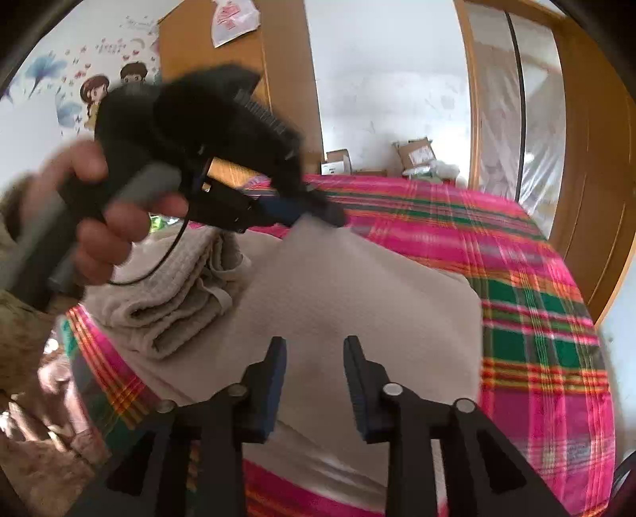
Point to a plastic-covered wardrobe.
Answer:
(513, 103)

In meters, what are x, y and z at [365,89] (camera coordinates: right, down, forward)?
(0.304, -1.135, 1.125)

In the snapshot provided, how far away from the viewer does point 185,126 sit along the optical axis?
95mm

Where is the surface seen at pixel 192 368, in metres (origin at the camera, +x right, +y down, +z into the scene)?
(-0.100, 0.073, 0.174)

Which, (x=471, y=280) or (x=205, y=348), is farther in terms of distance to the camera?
(x=471, y=280)

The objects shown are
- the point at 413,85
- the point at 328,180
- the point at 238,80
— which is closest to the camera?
the point at 238,80

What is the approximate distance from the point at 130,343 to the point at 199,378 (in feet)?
0.280

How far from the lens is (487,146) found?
1.185 m

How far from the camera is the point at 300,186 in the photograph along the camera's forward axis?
152 millimetres

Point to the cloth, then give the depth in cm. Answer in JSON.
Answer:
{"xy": [171, 302], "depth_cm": 18.5}

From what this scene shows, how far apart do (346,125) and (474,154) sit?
0.812 meters

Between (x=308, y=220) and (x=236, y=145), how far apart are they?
3.09 inches

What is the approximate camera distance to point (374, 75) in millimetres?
1048

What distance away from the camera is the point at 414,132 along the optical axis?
117.4 cm

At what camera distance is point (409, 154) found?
1161 mm

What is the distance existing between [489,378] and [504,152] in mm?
1819

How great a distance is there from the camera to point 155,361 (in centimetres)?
18.0

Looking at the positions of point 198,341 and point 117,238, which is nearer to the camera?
point 117,238

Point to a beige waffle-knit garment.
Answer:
(350, 294)

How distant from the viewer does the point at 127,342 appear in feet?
0.592
